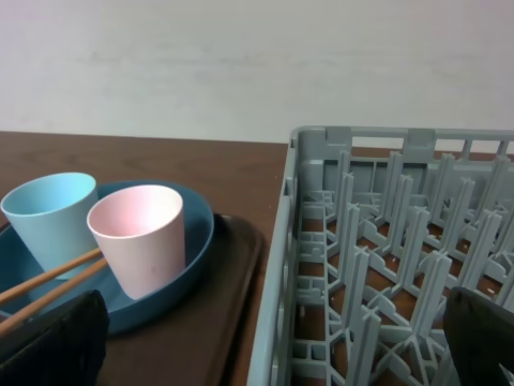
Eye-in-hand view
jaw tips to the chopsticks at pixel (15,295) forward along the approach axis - 12.3 centimeters.
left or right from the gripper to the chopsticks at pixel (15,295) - Left.
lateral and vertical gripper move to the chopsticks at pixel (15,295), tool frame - Left: 18.4 centimeters and down: 10.1 centimeters.
